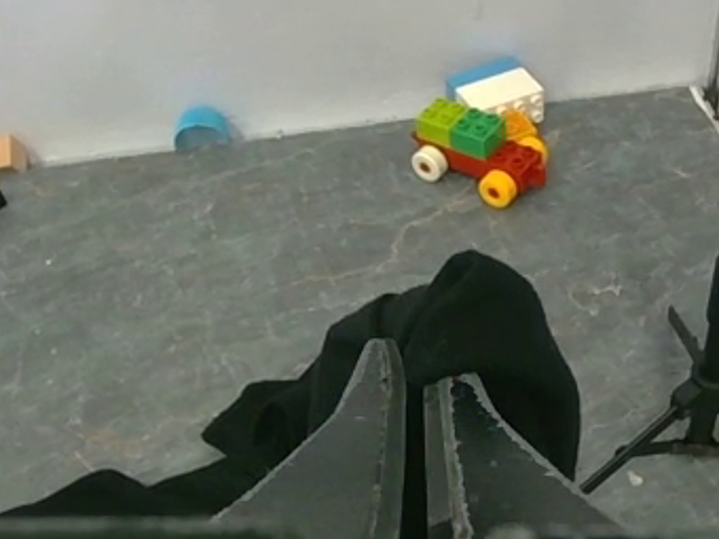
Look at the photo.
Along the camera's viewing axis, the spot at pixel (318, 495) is 0.085 meters out.
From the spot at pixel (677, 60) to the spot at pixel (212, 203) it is 0.420 meters.
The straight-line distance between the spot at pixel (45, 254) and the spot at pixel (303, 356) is 0.243 meters.
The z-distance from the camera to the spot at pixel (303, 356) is 0.616 meters.
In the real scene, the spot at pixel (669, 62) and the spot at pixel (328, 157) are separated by 0.312 meters, point to point.
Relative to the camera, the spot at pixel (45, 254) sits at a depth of 0.727 meters.
